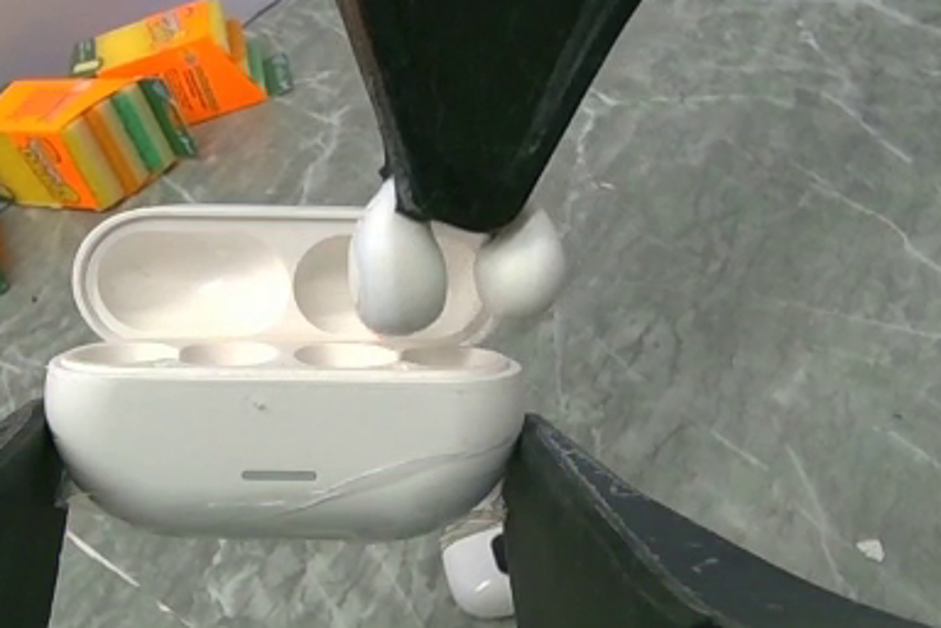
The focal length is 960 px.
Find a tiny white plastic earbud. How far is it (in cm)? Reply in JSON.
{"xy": [398, 275], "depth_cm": 12.7}
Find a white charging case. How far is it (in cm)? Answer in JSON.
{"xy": [234, 408], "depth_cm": 12.6}
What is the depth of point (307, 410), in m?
0.126
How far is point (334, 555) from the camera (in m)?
0.429
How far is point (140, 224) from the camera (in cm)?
14.9
